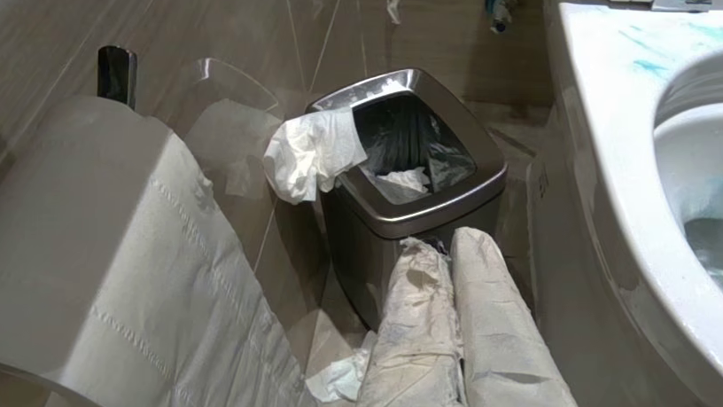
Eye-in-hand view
> Suppose the arm on whichever side of the frame is closer handles the toilet paper roll. Is that the right-side arm?
no
> Which direction, right or left, would a camera pan that heads away from the toilet paper roll?
right
